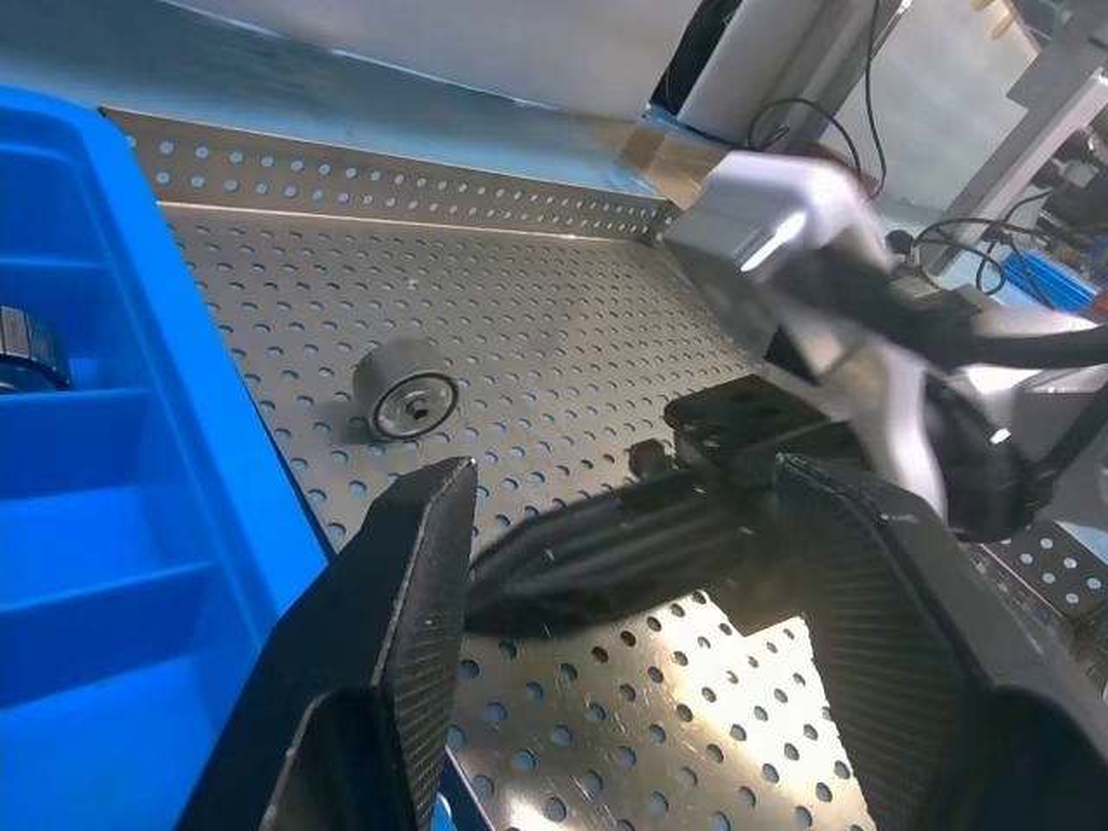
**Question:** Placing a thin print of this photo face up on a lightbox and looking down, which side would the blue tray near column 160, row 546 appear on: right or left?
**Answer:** left

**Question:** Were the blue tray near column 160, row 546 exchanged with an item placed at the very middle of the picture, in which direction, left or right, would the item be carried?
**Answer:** left

